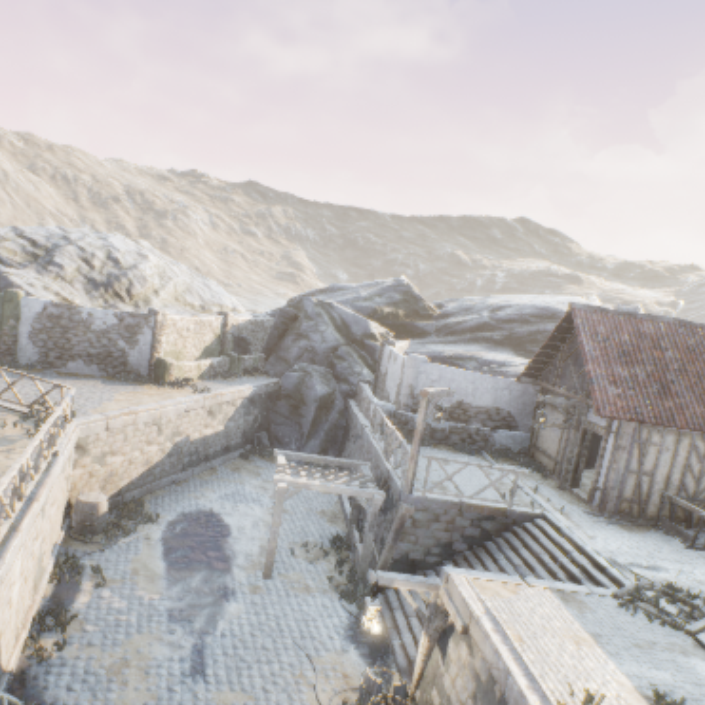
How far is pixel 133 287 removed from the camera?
109ft

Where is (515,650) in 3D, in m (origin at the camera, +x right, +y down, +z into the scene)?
(2.59, 4.85, 9.96)

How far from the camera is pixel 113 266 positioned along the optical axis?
34394 millimetres

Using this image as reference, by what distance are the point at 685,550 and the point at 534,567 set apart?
14.3 feet

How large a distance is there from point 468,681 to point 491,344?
27.7 metres

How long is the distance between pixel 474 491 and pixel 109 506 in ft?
39.3

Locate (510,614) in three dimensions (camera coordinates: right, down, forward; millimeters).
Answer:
(2839, 4852, 11352)

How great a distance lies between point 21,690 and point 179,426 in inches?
510

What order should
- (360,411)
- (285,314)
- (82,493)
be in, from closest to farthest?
(82,493) < (360,411) < (285,314)

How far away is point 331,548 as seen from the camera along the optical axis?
66.8 ft

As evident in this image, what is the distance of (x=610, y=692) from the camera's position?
951 cm

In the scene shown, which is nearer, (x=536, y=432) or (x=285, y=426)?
(x=536, y=432)

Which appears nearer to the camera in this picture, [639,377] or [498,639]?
[498,639]

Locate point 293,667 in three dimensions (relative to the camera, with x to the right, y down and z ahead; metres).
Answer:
(-1.39, 7.25, 13.55)

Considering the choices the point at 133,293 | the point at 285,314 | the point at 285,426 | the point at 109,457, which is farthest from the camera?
the point at 285,314

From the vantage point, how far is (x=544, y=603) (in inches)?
477

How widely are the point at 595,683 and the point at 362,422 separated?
16.5 metres

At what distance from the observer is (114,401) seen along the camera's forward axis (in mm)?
21649

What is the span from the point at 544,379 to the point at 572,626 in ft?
42.1

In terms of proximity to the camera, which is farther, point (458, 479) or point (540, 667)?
point (458, 479)

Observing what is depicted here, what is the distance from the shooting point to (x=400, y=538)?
17396 millimetres

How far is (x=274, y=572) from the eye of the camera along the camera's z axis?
58.6ft

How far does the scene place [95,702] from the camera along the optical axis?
1114 cm
